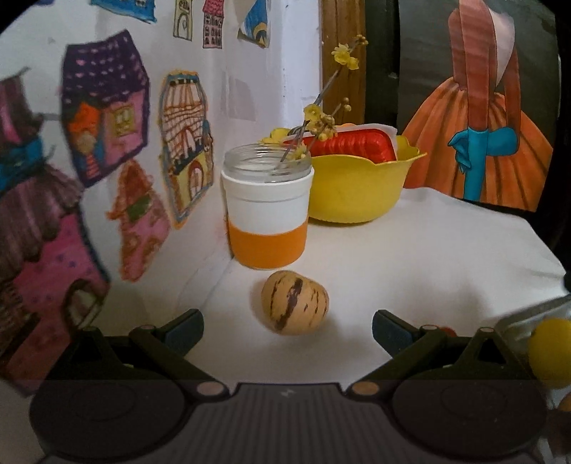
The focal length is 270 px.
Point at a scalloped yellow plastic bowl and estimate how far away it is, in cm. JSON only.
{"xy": [357, 186], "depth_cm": 26.9}
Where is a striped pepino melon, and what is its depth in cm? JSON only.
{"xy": [294, 308], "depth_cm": 16.7}
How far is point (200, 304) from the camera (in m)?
0.208
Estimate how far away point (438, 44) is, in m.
0.437
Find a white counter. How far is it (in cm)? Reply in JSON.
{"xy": [428, 257], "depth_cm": 27.6}
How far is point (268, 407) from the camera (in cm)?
5.0
